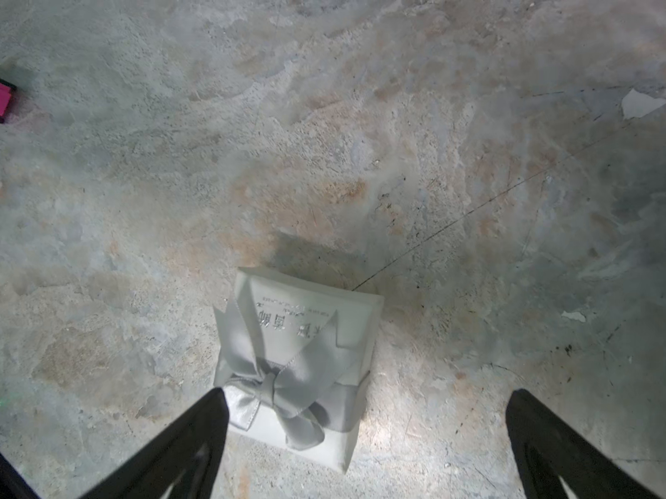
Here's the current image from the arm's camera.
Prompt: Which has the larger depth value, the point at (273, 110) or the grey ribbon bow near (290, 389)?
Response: point at (273, 110)

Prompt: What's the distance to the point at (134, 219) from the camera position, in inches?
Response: 8.5

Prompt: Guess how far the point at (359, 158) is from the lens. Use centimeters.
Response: 17.3

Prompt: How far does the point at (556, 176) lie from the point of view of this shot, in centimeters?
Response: 14.2

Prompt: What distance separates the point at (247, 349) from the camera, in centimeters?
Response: 13.9

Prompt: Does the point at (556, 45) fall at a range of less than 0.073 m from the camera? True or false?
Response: False

